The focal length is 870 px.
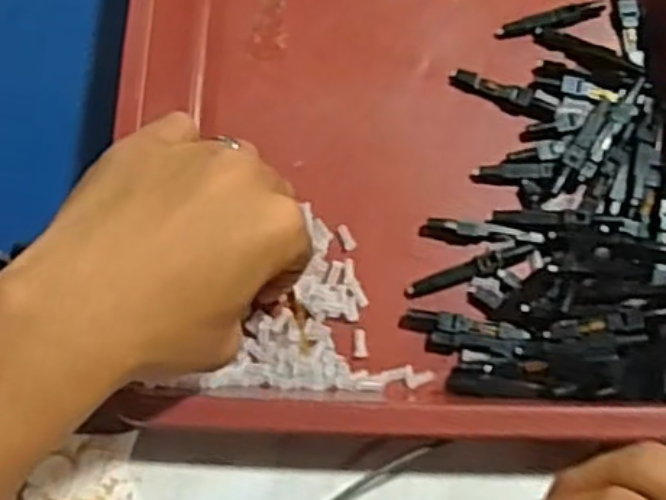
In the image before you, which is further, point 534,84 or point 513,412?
point 534,84

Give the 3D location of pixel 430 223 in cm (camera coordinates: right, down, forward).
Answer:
(4.5, -1.3, 39.8)

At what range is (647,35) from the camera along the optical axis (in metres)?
0.414

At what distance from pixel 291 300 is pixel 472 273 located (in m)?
0.082

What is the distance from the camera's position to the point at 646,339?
1.214 ft

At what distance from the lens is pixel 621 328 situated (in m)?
0.371

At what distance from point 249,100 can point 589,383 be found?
0.203 meters

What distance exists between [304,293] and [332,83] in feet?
0.357

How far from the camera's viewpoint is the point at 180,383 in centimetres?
36.3

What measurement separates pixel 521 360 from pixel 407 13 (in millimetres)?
181

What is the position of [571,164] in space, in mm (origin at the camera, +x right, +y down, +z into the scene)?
(108, -40, 394)

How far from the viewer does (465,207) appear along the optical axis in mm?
402

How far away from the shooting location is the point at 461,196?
0.405 metres

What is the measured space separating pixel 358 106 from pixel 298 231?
0.414 ft

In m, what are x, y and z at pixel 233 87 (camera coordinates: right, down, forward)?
(-0.050, -0.082, 0.424)

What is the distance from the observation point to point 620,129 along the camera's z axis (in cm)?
39.6

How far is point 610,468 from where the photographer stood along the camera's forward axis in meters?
0.274

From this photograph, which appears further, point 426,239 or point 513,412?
point 426,239

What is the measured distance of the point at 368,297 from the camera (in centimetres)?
39.5

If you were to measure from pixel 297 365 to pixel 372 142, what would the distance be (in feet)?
0.373
